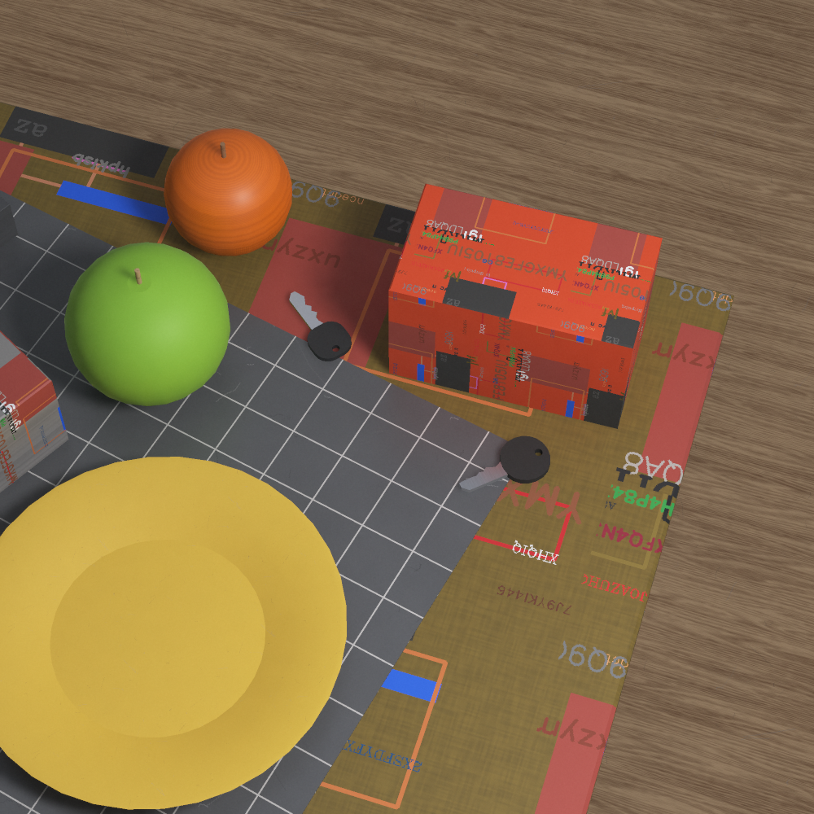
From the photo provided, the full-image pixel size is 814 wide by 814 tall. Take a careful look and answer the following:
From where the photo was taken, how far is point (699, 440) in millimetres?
2013

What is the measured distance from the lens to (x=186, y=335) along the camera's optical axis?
961 millimetres

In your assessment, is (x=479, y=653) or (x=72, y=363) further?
(x=72, y=363)

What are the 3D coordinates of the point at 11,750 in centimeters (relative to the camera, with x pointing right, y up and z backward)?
(-17.8, -15.5, -90.2)

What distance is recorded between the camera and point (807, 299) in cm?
210.0

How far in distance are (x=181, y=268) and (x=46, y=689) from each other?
0.694 feet

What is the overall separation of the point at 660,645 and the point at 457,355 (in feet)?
3.17

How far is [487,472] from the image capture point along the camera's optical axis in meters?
0.99

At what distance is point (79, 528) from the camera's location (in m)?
0.97

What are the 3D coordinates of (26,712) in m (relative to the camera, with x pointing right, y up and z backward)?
(-0.175, -0.140, -0.917)

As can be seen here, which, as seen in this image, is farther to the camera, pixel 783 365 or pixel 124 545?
pixel 783 365

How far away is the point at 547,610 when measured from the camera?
958 millimetres

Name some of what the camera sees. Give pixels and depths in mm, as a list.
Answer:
- key (514,464): 993 mm
- plate (163,632): 946 mm

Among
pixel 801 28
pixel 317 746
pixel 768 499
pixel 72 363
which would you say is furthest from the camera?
pixel 801 28

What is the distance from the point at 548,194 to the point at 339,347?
3.839 feet

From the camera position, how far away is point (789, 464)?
200.0cm

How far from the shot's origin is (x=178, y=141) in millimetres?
2201

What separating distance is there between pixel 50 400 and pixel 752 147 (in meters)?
1.38
